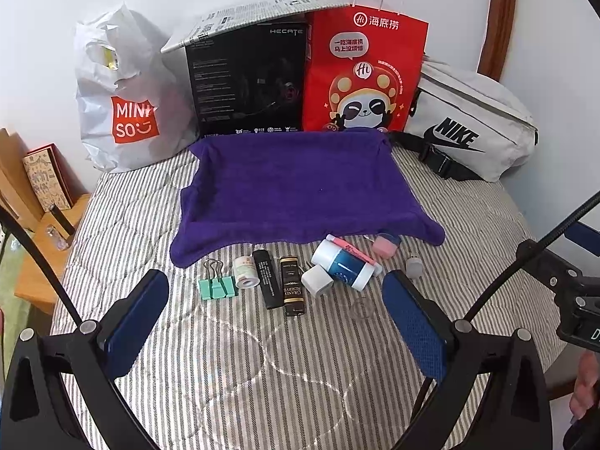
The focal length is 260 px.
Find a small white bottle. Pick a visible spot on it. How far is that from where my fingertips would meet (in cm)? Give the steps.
Where the fingertips would meet: pixel (275, 265), depth ≈ 13.1 cm
Small white bottle: pixel (246, 271), depth ≈ 28.9 cm
Ahead = object depth - fingertip depth = 28.9 - 13.1 = 15.8 cm
Right of the fingertips ≈ -3.4 cm
Down from the fingertips ≈ 5.1 cm
Distance = sqrt(ahead^2 + right^2 + down^2) = sqrt(15.8^2 + (-3.4)^2 + 5.1^2) = 16.9 cm
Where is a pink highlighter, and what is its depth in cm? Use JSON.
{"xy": [353, 248], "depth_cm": 32.6}
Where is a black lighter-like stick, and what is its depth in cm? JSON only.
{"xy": [266, 278], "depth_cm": 30.0}
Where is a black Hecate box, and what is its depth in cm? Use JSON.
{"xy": [246, 81], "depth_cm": 42.2}
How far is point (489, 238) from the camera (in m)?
0.33
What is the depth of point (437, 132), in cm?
45.3
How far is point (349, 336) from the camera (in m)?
0.25
